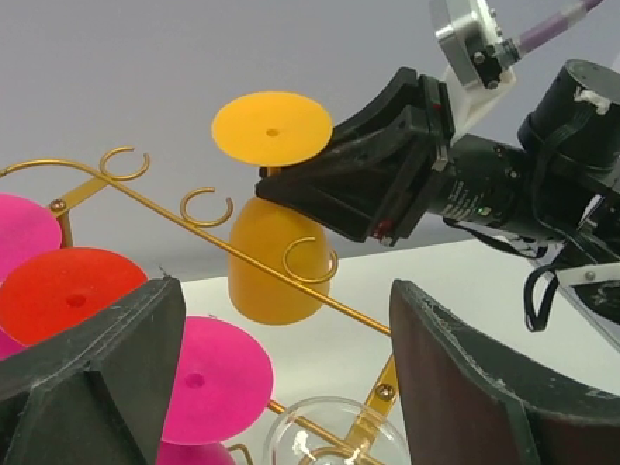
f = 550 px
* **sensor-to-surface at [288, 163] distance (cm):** 32.5
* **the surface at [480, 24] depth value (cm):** 26.3
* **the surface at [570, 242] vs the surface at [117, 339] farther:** surface at [570, 242]
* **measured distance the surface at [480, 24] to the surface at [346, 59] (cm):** 43.4
